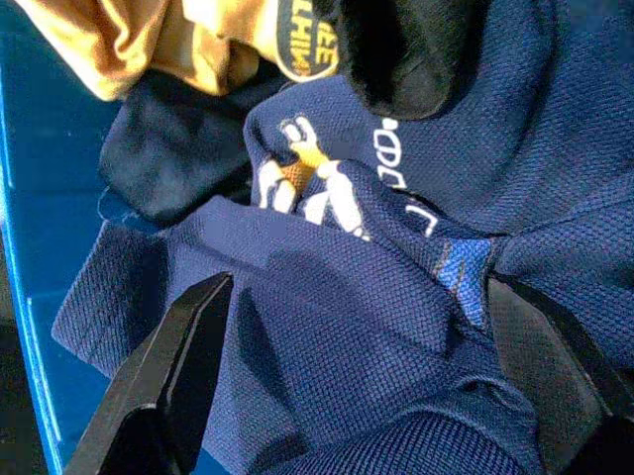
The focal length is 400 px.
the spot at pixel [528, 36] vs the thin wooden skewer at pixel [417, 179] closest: not in this picture
small printed logo (x, y): [463, 267]
